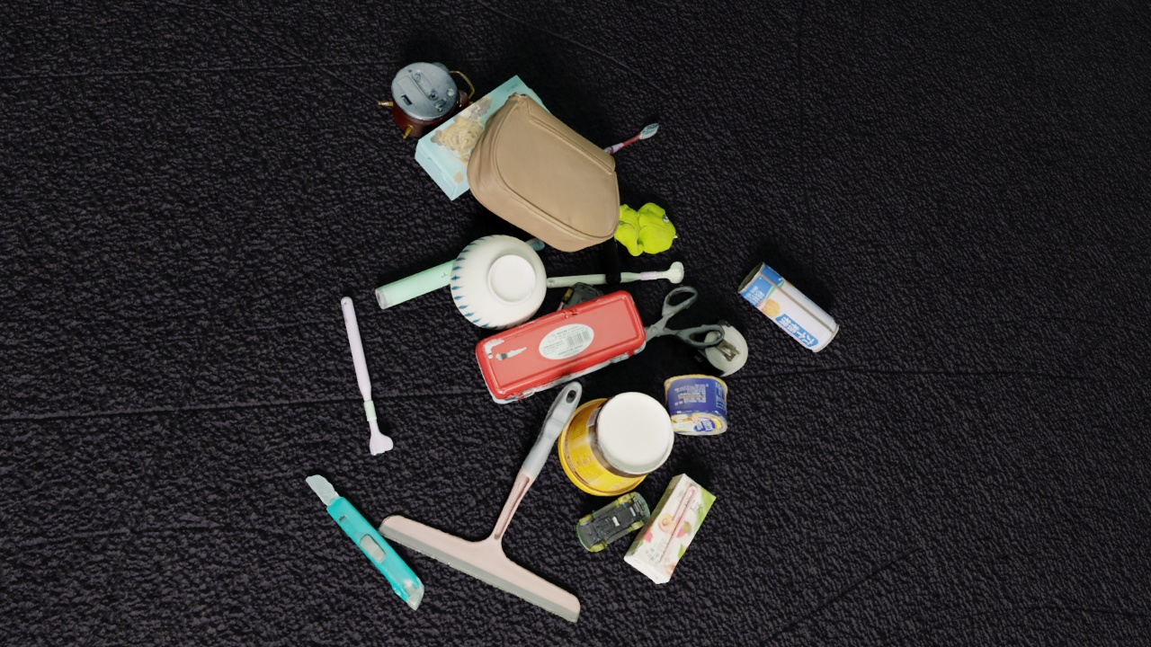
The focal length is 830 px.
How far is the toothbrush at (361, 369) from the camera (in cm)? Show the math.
Edge pixels: (343, 297), (383, 453)
True size across the view ≈ 18.6 cm
Size in the image = √((383 - 343)² + (453 - 297)²) = 161 px
Depth = focal length · true size / size in the image = 830 · 18.6 / 161 = 95.9 cm
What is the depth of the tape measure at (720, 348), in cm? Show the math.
Edge pixels: (723, 320), (723, 376)
True size across the view ≈ 7.2 cm
Size in the image = 376 - 320 = 56 px
Depth = focal length · true size / size in the image = 830 · 7.2 / 56 = 106.7 cm
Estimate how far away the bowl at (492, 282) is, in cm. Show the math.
Edge pixels: (449, 283), (546, 283)
True size across the view ≈ 11.6 cm
Size in the image = 546 - 449 = 97 px
Depth = focal length · true size / size in the image = 830 · 11.6 / 97 = 99.3 cm
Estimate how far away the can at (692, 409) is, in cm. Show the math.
Edge pixels: (665, 405), (727, 405)
True size across the view ≈ 7.3 cm
Size in the image = 727 - 665 = 62 px
Depth = focal length · true size / size in the image = 830 · 7.3 / 62 = 97.7 cm
